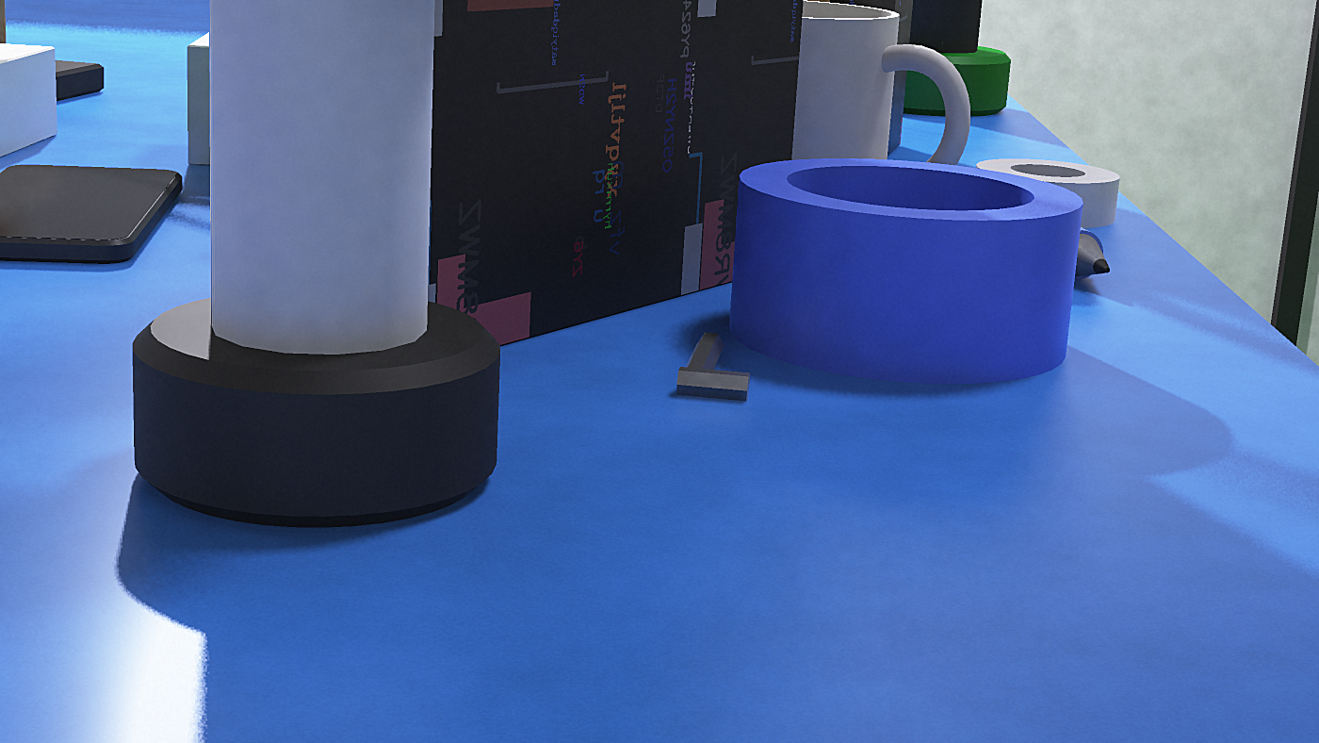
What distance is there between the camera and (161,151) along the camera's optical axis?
0.87m

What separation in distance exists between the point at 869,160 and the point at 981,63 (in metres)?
0.51

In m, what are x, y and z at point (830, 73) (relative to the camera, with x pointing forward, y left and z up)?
(0.746, -0.066, 0.115)

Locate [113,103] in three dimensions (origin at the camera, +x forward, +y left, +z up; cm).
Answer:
(100.3, 28.3, 13.9)

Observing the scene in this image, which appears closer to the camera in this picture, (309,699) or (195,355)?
(309,699)

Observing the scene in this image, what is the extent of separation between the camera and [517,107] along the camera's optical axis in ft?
1.82

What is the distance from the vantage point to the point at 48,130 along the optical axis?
0.88 metres

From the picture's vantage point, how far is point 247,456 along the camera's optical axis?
0.41 metres

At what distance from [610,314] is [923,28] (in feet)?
1.91

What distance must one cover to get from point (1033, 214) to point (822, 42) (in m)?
0.20

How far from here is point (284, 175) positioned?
0.41m

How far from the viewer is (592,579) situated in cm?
39.7

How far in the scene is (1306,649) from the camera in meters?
0.38

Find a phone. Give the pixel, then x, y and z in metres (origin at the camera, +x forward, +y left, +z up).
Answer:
(81, 211), at (0.688, 0.205, 0.057)

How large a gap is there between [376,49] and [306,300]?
56 mm

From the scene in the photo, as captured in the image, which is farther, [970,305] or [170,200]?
[170,200]

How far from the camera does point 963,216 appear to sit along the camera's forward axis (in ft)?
1.81

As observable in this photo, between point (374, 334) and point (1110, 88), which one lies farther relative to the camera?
point (1110, 88)
